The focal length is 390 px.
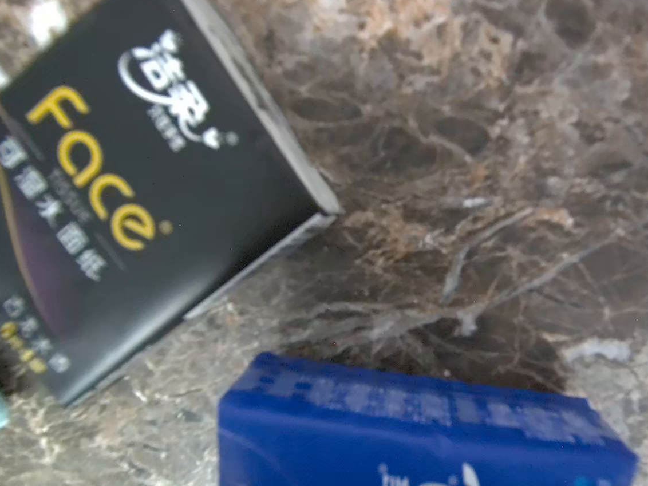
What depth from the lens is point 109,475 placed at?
109 mm

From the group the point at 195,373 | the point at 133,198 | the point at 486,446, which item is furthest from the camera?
the point at 195,373

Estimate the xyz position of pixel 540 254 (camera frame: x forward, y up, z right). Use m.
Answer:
(0.079, -0.002, 0.049)

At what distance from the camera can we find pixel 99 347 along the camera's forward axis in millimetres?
81

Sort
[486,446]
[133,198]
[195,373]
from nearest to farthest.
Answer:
1. [486,446]
2. [133,198]
3. [195,373]

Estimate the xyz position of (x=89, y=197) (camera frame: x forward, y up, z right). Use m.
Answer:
(0.079, 0.007, -0.040)

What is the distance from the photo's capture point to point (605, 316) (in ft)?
0.253

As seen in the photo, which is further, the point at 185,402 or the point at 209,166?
the point at 185,402

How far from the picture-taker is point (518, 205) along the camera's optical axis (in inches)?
3.12

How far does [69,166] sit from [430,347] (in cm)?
7.7

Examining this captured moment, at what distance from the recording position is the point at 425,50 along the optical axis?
0.265 ft

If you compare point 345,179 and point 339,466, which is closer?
point 339,466

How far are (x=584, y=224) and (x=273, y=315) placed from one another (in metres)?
0.074

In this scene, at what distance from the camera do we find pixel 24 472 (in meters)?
0.114

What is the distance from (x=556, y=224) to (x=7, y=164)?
106mm

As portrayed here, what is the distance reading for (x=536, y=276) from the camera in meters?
0.080

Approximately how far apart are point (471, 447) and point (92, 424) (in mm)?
96

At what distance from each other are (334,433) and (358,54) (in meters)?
0.070

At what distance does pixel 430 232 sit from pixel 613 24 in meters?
0.054

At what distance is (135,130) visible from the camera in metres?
0.076

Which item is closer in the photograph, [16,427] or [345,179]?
[345,179]

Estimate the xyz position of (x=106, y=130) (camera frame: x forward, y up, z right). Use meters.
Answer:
(0.077, 0.018, -0.036)

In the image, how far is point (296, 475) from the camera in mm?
64
